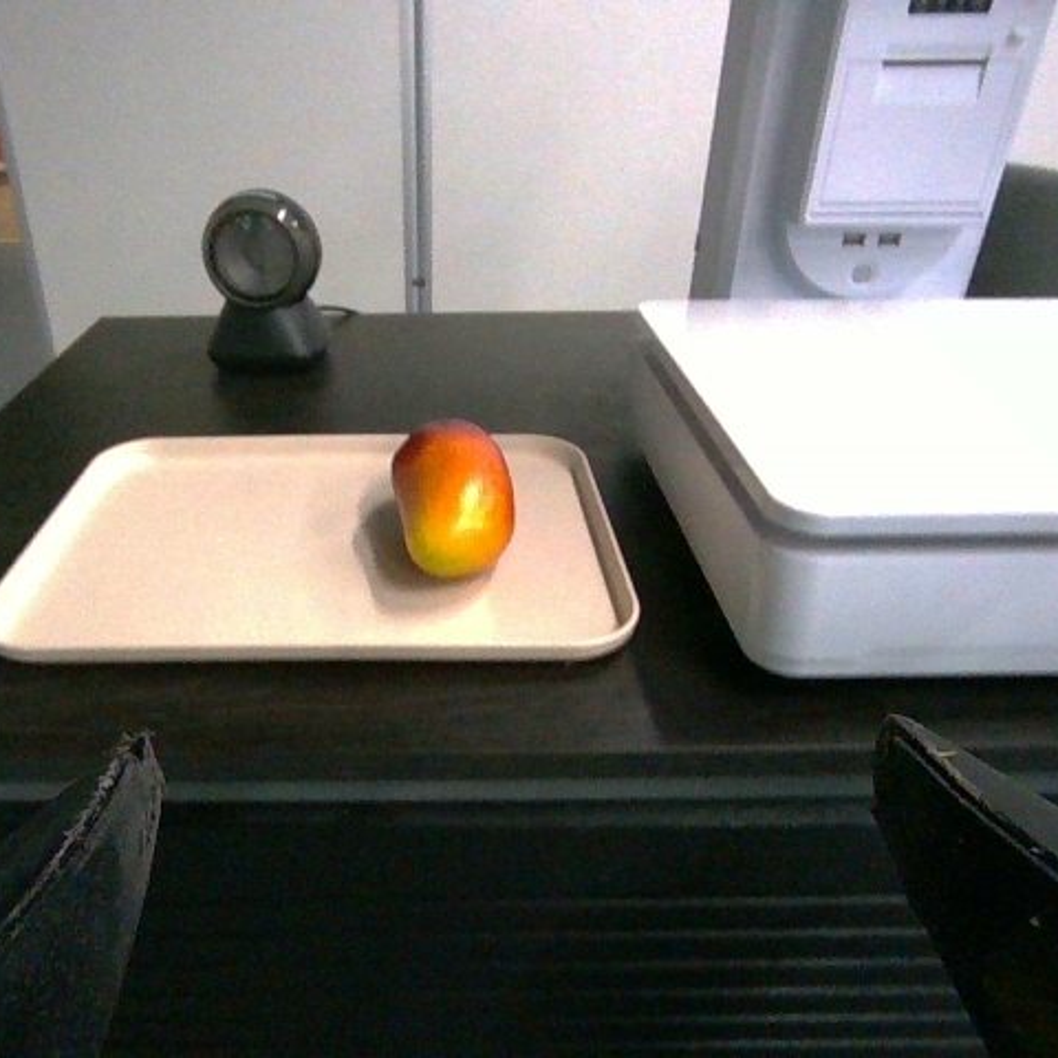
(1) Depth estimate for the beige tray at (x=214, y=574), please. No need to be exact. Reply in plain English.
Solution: The depth of the beige tray at (x=214, y=574) is 45 centimetres.
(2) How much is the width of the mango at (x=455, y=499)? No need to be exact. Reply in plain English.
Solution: The physical width of the mango at (x=455, y=499) comes out to 6 centimetres.
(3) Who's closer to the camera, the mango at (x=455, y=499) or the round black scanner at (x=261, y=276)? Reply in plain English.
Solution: Of the two, the mango at (x=455, y=499) and the round black scanner at (x=261, y=276), the one nearest the camera is the mango.
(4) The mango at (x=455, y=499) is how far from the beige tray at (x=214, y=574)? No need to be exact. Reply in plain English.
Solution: The actual distance between the beige tray at (x=214, y=574) and the mango at (x=455, y=499) is close to 13 centimetres.
